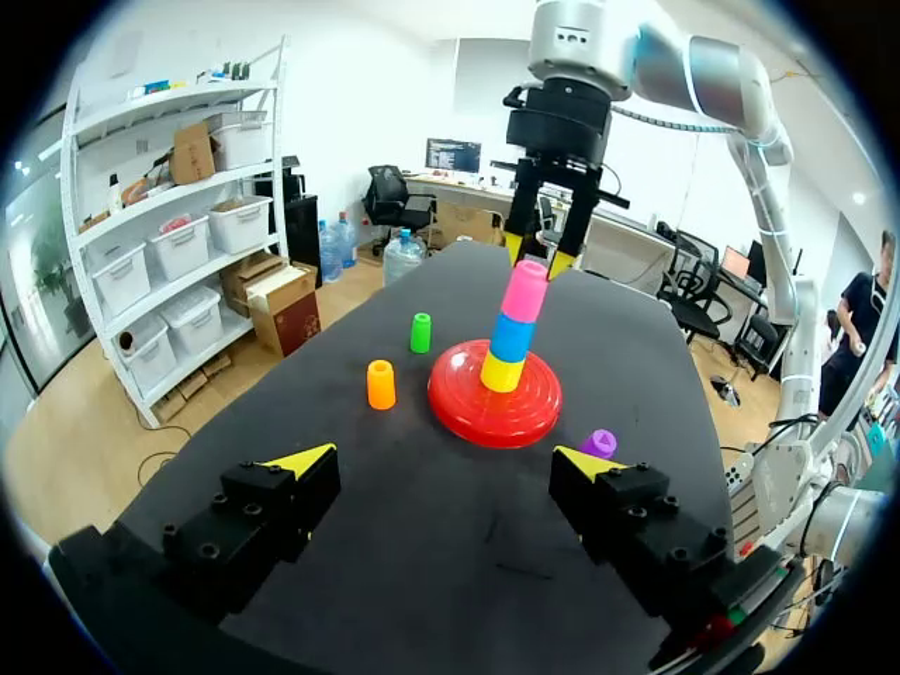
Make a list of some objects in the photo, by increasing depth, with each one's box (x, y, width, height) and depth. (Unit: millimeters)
red round plate: [428, 339, 134, 110]; 320 mm
orange cup: [367, 360, 30, 51]; 330 mm
white plastic bin: [210, 195, 63, 58]; 1125 mm
cardboard box: [246, 263, 75, 94]; 1332 mm
clear water bottle: [384, 228, 42, 57]; 1921 mm
black office chair: [657, 232, 76, 111]; 1997 mm
clear water bottle: [318, 219, 25, 64]; 2171 mm
clear water bottle: [338, 211, 19, 58]; 2275 mm
black office chair: [363, 165, 73, 91]; 2465 mm

